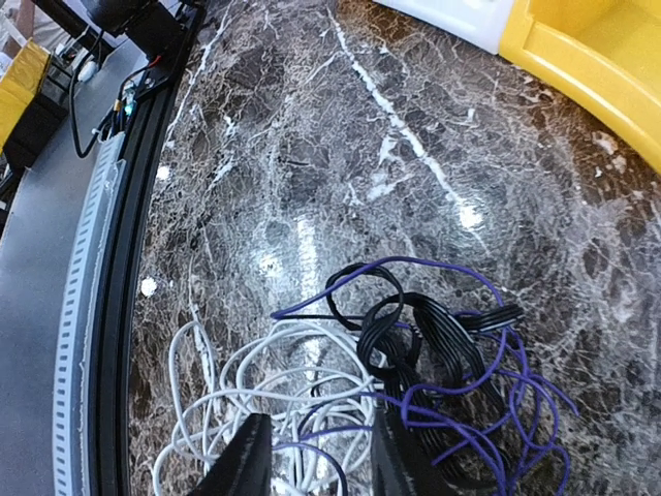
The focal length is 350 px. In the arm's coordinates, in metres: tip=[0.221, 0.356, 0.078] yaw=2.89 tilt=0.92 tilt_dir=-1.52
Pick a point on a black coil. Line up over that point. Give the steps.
Black coil: at (434, 346)
Spot straight below the gripper: (373, 416)
Error right in the picture: about 0.030 m
Error up in the picture: about 0.027 m
Picture right, in the arm's axes = (cos(yaw), sin(yaw)) = (cos(2.89), sin(2.89)) = (-0.969, 0.249)
Picture up, in the arm's axes = (-sin(yaw), cos(yaw)) = (-0.249, -0.969)
Move = error right * picture right + error up * picture up = 0.030 * (-0.969, 0.249) + 0.027 * (-0.249, -0.969) = (-0.036, -0.019) m
Goal = tip + move = (0.221, 0.356) + (-0.036, -0.019) = (0.185, 0.337) m
Length of the move = sqrt((-0.036)^2 + (-0.019)^2) = 0.041 m
Lined up to begin with (within 0.02 m)? 0.041 >= 0.02, so no
